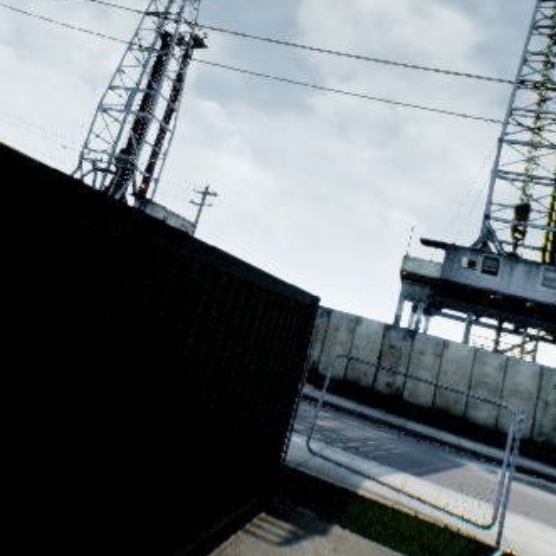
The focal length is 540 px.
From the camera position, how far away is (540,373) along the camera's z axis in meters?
21.9

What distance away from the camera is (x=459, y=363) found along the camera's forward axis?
2282cm

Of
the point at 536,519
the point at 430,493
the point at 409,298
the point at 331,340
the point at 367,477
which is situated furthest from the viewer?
the point at 409,298

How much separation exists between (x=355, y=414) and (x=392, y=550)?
42.5ft

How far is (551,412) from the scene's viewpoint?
21.7 meters

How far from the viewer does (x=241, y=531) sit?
709 centimetres

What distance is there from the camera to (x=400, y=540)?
8.45 meters

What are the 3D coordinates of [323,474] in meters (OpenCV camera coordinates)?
(0.84, 3.55, 10.77)

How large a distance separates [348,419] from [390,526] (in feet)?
35.2

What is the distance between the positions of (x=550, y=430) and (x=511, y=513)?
1100 centimetres

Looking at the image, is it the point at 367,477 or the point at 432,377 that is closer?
the point at 367,477

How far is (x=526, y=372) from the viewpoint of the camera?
72.4 ft

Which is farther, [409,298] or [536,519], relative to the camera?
[409,298]

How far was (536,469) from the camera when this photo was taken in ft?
63.0

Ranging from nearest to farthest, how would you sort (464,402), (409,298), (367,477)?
(367,477)
(464,402)
(409,298)

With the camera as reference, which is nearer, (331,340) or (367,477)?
(367,477)

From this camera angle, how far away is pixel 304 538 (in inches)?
295

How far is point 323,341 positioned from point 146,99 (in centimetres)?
3441

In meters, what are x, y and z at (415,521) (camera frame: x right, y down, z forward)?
(2.20, 3.80, 9.42)

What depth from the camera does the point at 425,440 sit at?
65.1 ft

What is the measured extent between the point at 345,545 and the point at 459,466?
10.4m

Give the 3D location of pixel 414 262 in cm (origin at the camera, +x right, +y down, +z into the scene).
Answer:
(683, -94, 2734)

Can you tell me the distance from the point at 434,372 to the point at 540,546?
13.0 meters
